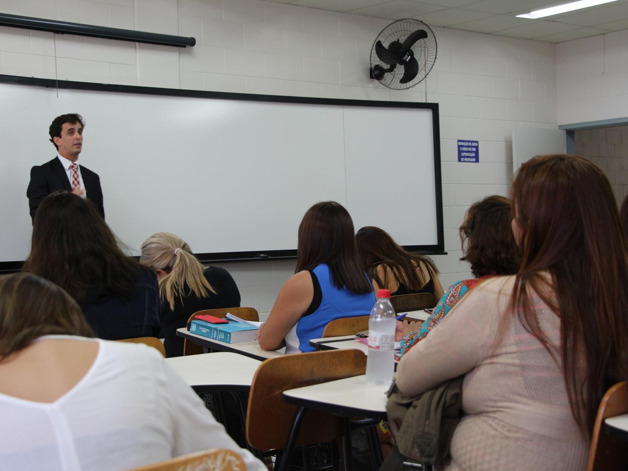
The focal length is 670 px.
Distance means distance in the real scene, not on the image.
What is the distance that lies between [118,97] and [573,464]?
3823 millimetres

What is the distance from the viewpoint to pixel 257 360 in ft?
7.88

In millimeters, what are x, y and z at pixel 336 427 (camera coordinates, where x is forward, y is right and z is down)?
(2051, 68, 590)

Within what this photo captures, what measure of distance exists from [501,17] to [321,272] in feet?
12.8

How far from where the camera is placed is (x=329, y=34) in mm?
5359

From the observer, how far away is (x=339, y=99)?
5312 millimetres

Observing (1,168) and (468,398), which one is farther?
(1,168)

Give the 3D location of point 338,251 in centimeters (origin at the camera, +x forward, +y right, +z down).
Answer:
(272, 10, 7)

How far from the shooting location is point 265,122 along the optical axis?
499 centimetres

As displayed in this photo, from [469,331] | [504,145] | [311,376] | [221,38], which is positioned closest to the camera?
[469,331]

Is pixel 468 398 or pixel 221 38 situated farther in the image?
pixel 221 38

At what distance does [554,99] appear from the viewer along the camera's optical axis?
6607 mm

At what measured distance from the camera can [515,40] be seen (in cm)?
633

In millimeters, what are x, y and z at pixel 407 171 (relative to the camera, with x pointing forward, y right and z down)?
(5628, 788, -536)

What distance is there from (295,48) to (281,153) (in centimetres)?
86

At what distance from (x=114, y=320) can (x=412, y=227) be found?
12.0 ft

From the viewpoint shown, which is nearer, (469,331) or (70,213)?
(469,331)

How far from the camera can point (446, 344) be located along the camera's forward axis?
142 cm

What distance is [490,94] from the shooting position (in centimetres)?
619

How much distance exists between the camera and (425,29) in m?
5.47

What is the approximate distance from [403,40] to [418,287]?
2.67 m

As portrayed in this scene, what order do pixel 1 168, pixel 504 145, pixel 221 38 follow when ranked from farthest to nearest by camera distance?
pixel 504 145 > pixel 221 38 > pixel 1 168

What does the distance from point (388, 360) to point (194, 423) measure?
85cm
